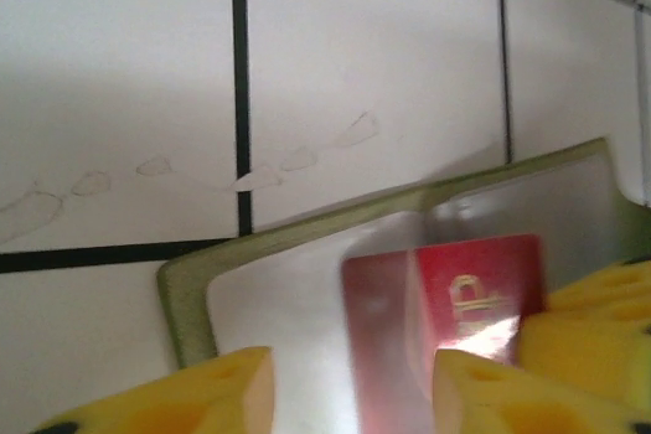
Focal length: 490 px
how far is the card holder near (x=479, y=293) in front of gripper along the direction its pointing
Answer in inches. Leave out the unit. 1.4
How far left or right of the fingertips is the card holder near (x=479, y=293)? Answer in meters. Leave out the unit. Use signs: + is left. -0.034
